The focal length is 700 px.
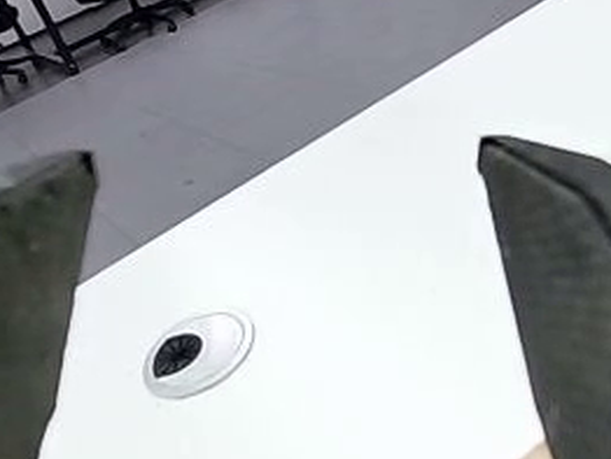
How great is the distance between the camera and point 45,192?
0.269 ft

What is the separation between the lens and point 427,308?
0.365 m

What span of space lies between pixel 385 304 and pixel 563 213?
0.299 metres

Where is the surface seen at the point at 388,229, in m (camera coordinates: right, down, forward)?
(0.048, -0.001, 0.428)

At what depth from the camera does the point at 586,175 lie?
3.07 inches

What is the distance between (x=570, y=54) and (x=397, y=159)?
0.175 meters

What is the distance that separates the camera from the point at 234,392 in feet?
1.145

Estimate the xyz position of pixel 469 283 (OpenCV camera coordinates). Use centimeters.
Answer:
(8.2, 2.6, 37.2)

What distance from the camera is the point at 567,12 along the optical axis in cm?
62.2

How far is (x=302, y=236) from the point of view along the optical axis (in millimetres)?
445

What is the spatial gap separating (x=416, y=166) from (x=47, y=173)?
0.415 metres

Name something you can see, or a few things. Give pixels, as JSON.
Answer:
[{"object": "cable port", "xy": [197, 352]}]

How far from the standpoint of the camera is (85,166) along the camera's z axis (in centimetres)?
9.3

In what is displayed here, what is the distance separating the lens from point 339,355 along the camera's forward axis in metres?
0.351

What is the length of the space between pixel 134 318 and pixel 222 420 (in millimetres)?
109
